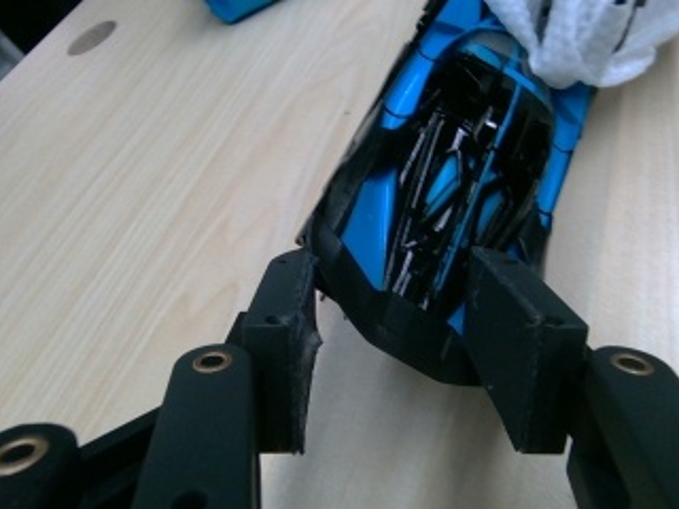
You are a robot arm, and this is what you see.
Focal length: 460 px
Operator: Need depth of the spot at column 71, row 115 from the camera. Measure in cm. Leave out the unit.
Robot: 33.5
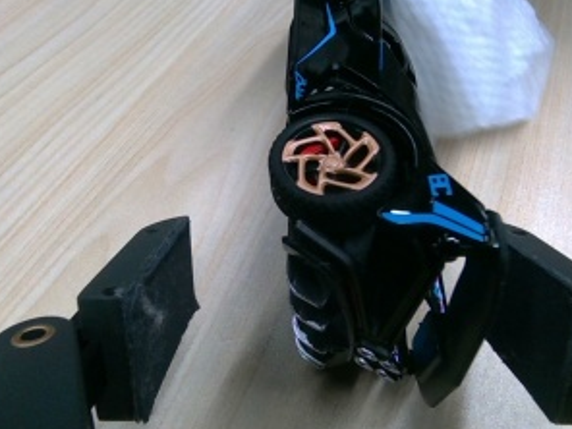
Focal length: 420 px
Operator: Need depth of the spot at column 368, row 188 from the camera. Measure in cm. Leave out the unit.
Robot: 7.4
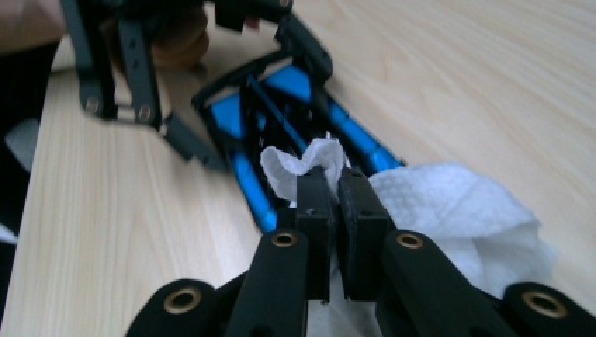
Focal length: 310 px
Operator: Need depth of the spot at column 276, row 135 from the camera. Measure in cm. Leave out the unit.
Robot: 15.4
